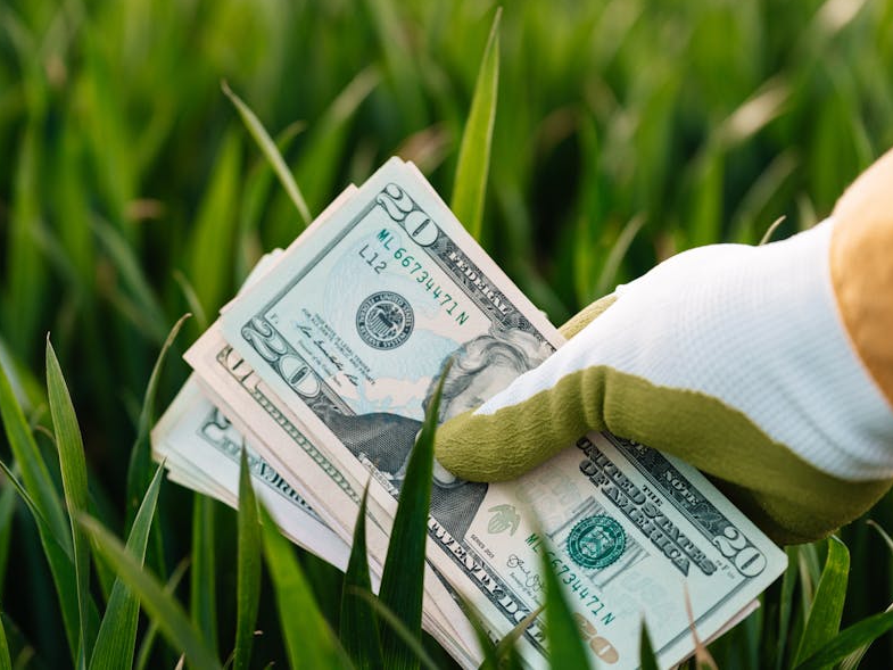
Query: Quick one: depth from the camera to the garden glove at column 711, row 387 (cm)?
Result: 43.6
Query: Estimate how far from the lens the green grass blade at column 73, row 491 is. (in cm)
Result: 45.2
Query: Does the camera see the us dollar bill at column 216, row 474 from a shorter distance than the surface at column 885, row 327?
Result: no
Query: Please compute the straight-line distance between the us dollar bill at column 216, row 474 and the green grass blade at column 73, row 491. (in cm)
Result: 7.2
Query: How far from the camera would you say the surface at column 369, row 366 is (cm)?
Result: 52.8
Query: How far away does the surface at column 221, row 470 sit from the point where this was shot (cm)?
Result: 51.7
